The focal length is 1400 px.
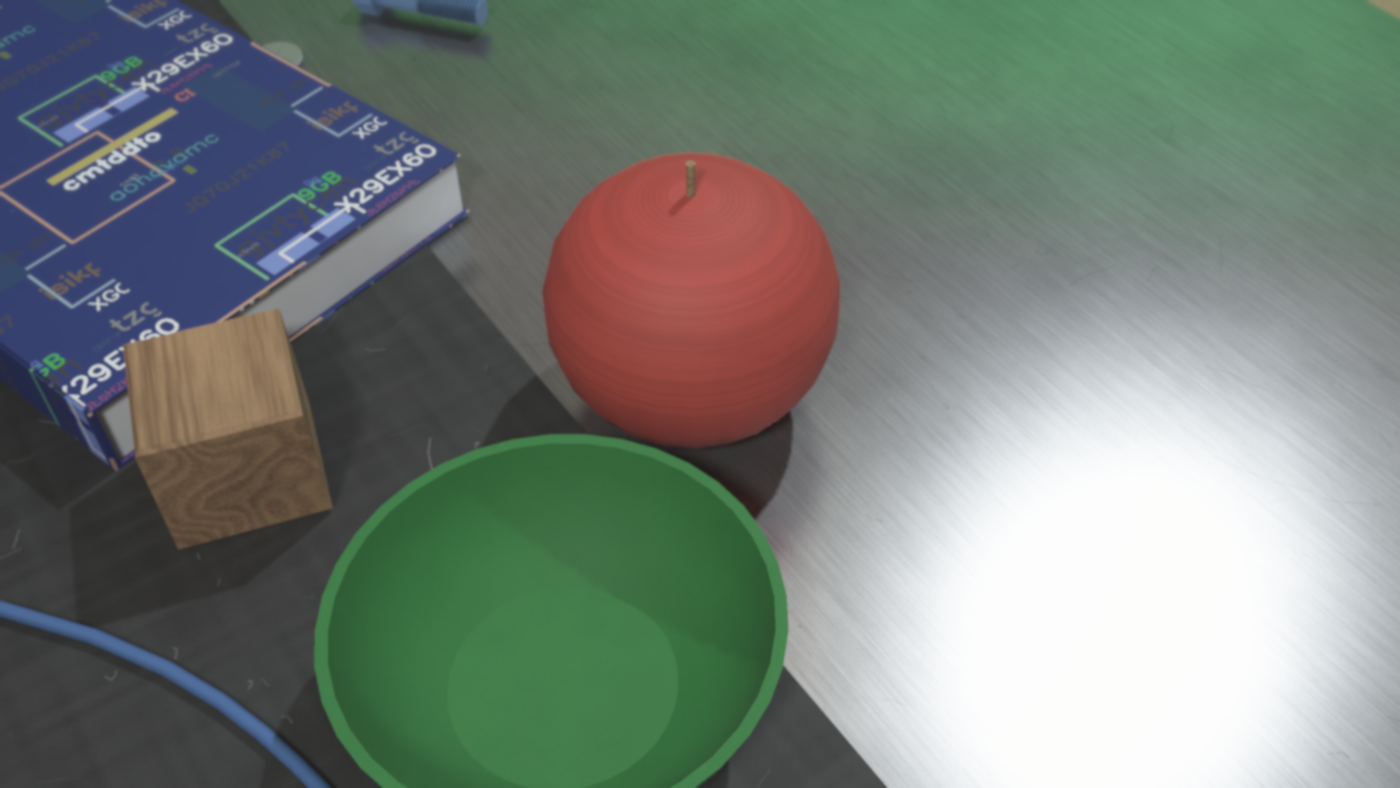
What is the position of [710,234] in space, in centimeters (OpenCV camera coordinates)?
(0.3, -4.1, 35.7)

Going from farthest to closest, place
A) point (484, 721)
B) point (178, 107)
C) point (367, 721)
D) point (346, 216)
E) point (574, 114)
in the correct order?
point (574, 114) > point (178, 107) > point (346, 216) > point (484, 721) > point (367, 721)

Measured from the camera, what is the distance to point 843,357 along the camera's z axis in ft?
1.414

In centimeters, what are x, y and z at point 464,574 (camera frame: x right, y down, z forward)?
(-6.1, 4.7, 36.2)

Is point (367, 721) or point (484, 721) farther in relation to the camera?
point (484, 721)

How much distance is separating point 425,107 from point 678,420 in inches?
8.25

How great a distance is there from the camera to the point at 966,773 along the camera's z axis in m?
0.338

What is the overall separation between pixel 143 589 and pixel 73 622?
0.062 ft

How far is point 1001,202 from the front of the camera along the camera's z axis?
480 mm

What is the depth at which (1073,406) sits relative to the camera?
1.369 ft

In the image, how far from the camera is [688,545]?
35.9 centimetres

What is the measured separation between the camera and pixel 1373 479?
399mm

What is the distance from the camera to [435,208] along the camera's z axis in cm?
46.2

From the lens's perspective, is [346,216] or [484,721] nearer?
[484,721]

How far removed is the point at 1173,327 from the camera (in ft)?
1.442

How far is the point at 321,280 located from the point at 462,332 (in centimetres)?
4.6

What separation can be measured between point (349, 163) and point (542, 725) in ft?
0.678
